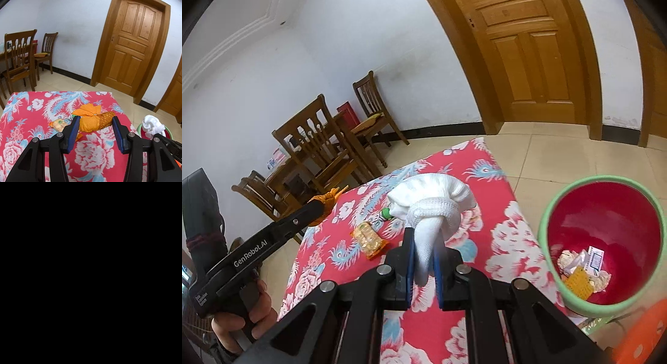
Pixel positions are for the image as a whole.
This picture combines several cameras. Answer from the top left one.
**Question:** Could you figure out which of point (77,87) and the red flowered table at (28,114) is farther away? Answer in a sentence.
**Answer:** Between point (77,87) and the red flowered table at (28,114), the one lying at greater depth is point (77,87).

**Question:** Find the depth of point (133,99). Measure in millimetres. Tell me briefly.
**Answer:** Measured from the camera, point (133,99) is 1528 millimetres away.

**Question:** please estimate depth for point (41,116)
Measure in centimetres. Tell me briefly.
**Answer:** The range from the camera to point (41,116) is 27.7 centimetres.

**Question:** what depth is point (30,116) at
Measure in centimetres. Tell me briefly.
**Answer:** Measured from the camera, point (30,116) is 26.2 centimetres away.

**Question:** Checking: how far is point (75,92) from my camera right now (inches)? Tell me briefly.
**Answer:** The z-distance from the camera to point (75,92) is 17.6 inches.

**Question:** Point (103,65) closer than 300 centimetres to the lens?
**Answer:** yes

